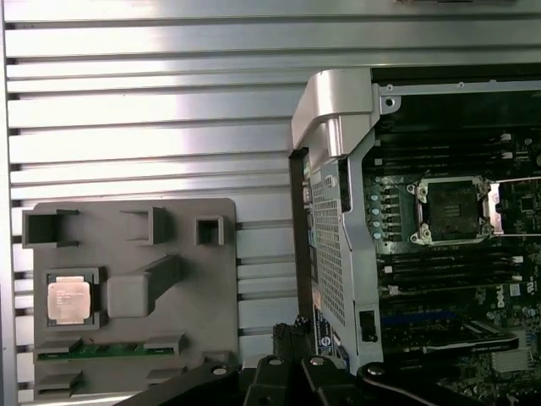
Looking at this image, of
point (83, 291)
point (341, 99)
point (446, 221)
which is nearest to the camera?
point (341, 99)

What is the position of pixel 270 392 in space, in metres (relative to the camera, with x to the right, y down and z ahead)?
(0.000, 0.050, 0.090)

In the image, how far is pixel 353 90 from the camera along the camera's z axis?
0.714ft

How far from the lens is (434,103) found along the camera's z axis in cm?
25.1

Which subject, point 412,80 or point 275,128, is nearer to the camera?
point 412,80

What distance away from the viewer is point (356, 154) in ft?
0.762

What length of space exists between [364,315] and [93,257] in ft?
0.966

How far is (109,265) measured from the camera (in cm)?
36.4

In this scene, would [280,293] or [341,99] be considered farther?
[280,293]

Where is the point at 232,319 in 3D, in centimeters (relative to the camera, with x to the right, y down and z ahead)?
(-4.1, 12.4, 37.1)

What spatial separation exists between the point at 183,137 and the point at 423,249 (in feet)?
0.976

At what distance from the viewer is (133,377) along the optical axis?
14.20 inches

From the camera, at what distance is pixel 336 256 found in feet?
0.829

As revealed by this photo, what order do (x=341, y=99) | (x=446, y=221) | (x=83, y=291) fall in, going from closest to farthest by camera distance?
1. (x=341, y=99)
2. (x=83, y=291)
3. (x=446, y=221)

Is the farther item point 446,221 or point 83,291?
point 446,221

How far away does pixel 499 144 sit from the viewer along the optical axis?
1.220 ft

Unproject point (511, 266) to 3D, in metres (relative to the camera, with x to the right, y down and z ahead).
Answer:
(0.269, 0.066, 0.368)

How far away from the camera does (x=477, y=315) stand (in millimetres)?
374

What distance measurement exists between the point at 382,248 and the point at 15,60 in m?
0.461

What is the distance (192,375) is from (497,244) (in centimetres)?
39.5

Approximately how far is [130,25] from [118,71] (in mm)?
55

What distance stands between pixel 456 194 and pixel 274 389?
14.04 inches

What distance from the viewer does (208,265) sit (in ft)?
1.216
